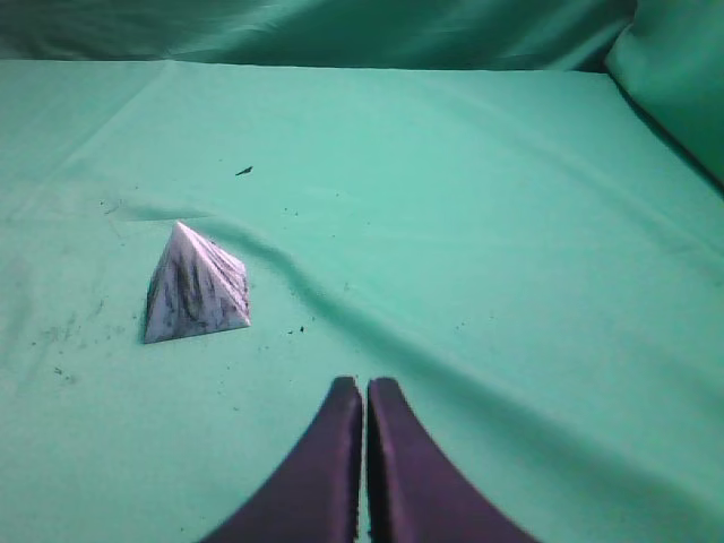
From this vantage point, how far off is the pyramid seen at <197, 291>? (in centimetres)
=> 32 centimetres
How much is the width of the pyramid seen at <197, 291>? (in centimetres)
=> 6 centimetres
